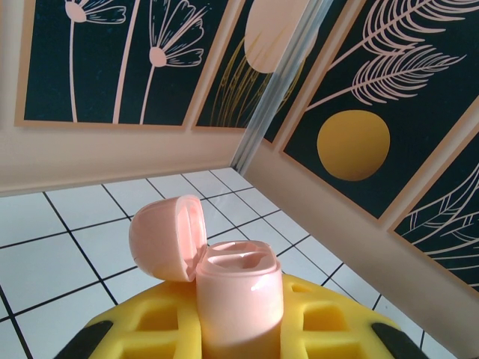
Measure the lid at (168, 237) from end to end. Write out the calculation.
True size ≈ 2.0 cm
Opposite edges: (168, 200), (168, 280)
Size in the image = 280 - 200 = 80 px
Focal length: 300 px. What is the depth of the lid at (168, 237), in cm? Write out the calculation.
Depth = focal length × true size / size in the image = 300 × 2.0 / 80 = 7.5 cm
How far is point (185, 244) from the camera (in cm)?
7.5
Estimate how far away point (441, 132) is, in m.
0.618
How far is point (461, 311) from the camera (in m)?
0.630
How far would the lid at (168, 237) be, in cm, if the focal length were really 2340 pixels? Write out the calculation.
Depth = focal length × true size / size in the image = 2340 × 2.0 / 80 = 58.5 cm
